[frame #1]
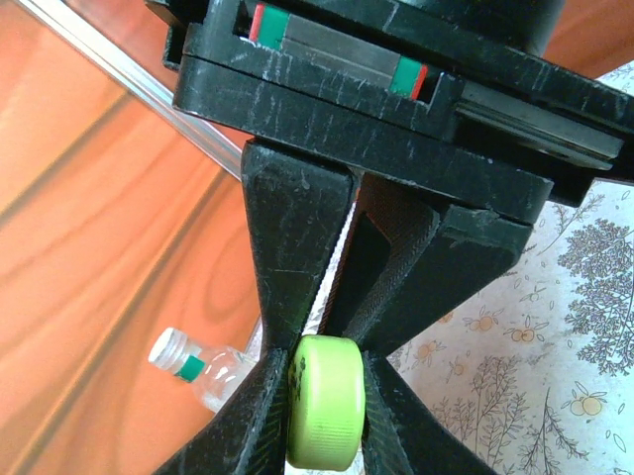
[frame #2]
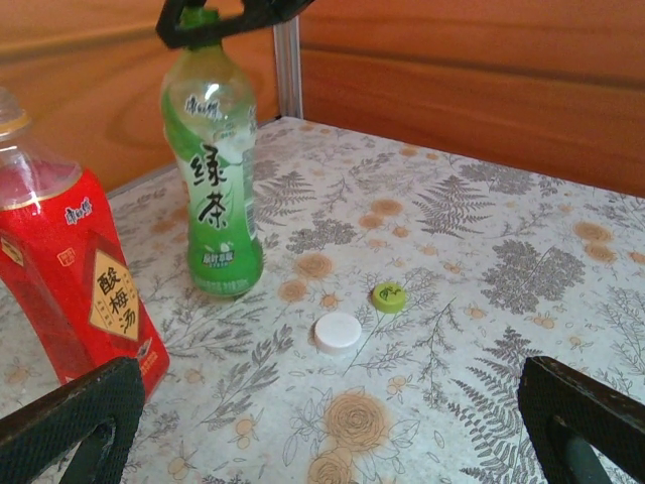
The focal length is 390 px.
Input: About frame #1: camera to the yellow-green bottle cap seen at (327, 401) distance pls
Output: around 7.8 cm
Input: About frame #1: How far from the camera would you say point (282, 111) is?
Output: around 6.2 cm
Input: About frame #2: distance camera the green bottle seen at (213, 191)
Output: around 29.5 cm
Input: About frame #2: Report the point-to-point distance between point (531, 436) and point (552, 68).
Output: around 59.6 cm
